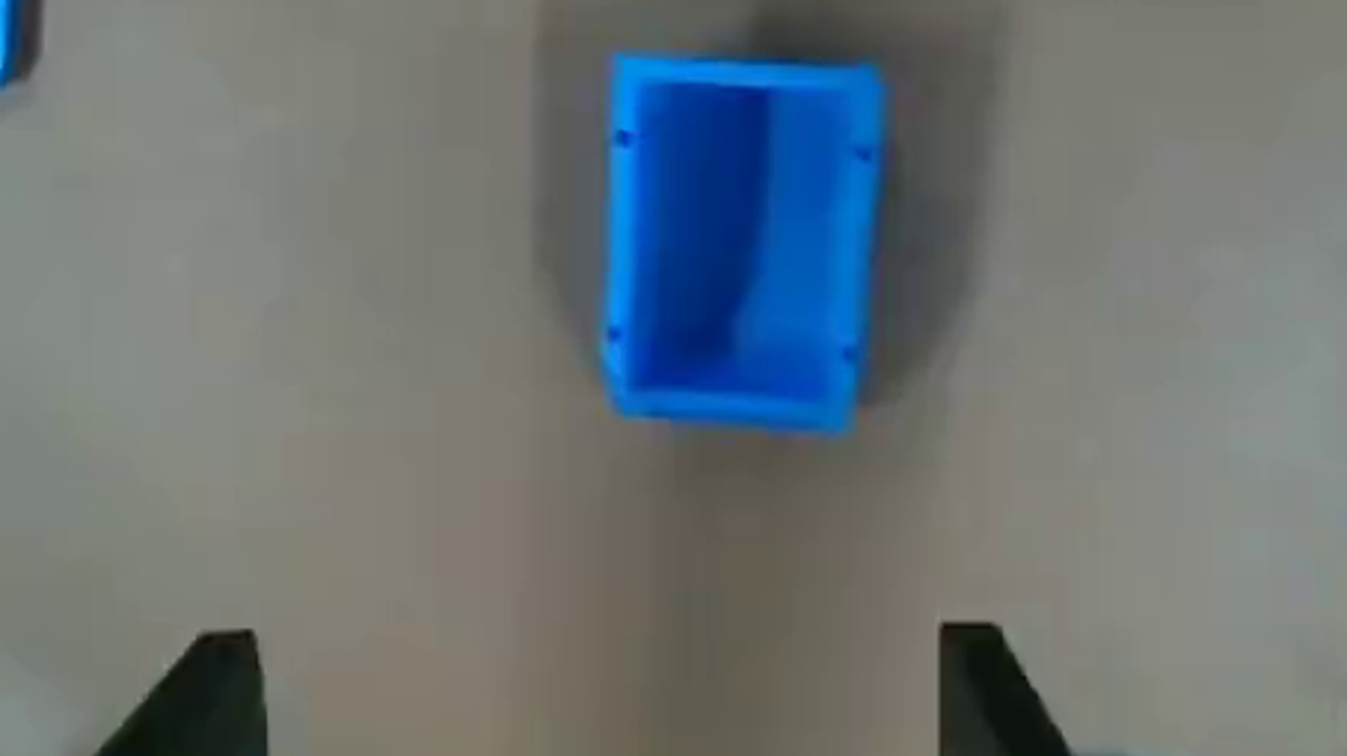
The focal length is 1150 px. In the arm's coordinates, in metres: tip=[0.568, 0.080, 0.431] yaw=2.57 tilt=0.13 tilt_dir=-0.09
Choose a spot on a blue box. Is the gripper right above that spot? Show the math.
Blue box: at (746, 164)
Where the gripper would land: (758, 191)
Gap right in the image ≈ -0.006 m
Gap up in the image ≈ 0.014 m
Image right, in the arm's axes = (cos(yaw), sin(yaw)) = (cos(2.57), sin(2.57)) = (-0.841, 0.541)
Image up, in the arm's axes = (-sin(yaw), cos(yaw)) = (-0.541, -0.841)
Move = gap right · image right + gap up · image up = -0.006 · (-0.841, 0.541) + 0.014 · (-0.541, -0.841) = (-0.003, -0.015) m
Goal = tip + move = (0.568, 0.080) + (-0.003, -0.015) = (0.565, 0.065) m
Length of the move = √((-0.003)² + (-0.015)²) = 0.015 m
Lined up (within 0.02 m)? 0.015 < 0.02, so yes
